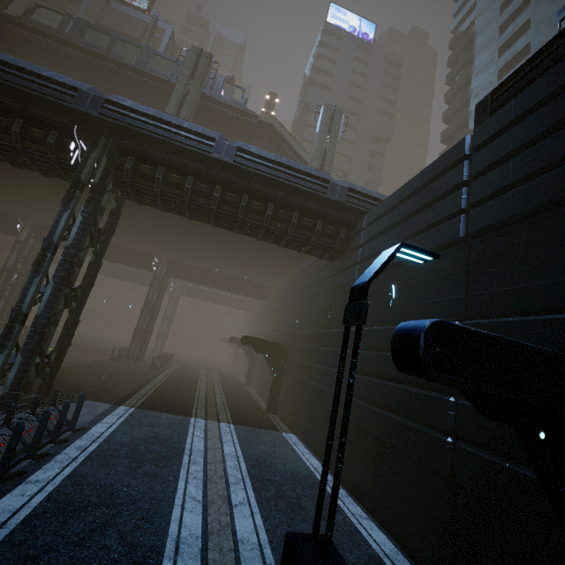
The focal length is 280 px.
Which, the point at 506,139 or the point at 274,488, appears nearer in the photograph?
the point at 506,139

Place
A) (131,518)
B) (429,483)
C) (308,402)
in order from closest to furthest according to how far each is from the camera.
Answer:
1. (131,518)
2. (429,483)
3. (308,402)

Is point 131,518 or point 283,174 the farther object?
point 283,174

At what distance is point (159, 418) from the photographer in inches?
532

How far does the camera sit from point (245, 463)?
34.8 ft

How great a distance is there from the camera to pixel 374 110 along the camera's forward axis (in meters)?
50.8

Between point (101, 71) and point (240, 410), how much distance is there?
109 feet

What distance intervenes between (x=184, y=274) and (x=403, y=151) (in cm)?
6947

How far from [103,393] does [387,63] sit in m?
69.1

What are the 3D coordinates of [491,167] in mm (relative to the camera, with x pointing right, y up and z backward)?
(5682, 3135, -7688)

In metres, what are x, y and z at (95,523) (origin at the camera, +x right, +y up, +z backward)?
(-3.89, -5.01, -5.88)

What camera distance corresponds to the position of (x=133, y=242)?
1161 inches

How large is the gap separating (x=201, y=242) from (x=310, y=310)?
11790 millimetres

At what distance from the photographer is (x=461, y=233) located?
8023 mm

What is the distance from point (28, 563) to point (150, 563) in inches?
75.1

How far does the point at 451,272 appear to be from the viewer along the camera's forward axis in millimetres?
8234

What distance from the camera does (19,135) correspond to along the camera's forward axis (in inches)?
471

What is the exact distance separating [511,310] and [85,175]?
53.1 ft

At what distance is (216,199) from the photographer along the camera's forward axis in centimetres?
1358

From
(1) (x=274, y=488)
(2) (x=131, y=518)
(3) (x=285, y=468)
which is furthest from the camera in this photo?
(3) (x=285, y=468)

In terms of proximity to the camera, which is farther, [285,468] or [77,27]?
[77,27]

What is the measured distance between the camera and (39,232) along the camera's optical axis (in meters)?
29.0

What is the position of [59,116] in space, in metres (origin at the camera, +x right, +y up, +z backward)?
(-9.68, 7.19, -12.27)
